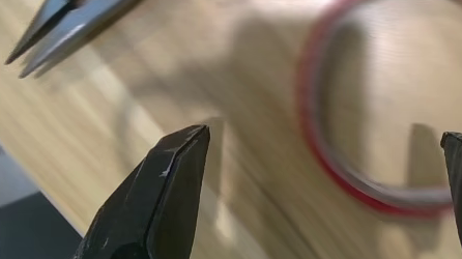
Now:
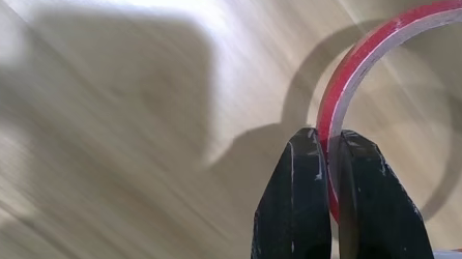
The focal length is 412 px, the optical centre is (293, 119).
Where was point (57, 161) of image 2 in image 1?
[299, 160]
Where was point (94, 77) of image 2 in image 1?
[335, 99]
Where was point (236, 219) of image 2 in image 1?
[430, 234]
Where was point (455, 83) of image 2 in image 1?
out of view
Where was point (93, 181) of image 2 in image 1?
[322, 181]
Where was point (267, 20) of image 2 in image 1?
out of view
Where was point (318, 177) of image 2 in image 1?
on the gripper
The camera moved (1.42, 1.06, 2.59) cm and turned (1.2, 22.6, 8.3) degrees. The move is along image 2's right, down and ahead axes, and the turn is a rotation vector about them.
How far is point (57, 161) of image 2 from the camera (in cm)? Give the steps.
Same point in image 1: (299, 160)
Lens distortion: small
With the camera's turn undone = (299, 160) rotated by (-1.2, -22.6, -8.3) degrees = (136, 183)
Disparity in x = 136 - 57 = 79 px
Pixels from centre = 136 - 293 = -157 px
Depth = (focal length · move right - pixels from centre · move ahead) / disparity = (412 · 1.42 - (-157) · 2.59) / 79 = (585.04 - (-406.63)) / 79 = 991.67 / 79 = 12.6 cm
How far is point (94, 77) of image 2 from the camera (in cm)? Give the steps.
Same point in image 1: (335, 99)
Lens distortion: small
With the camera's turn undone = (335, 99) rotated by (-1.2, -22.6, -8.3) degrees = (166, 113)
Disparity in x = 166 - 94 = 72 px
Pixels from centre = 166 - 293 = -127 px
Depth = (focal length · move right - pixels from centre · move ahead) / disparity = (412 · 1.42 - (-127) · 2.59) / 72 = (585.04 - (-328.93)) / 72 = 913.97 / 72 = 12.7 cm
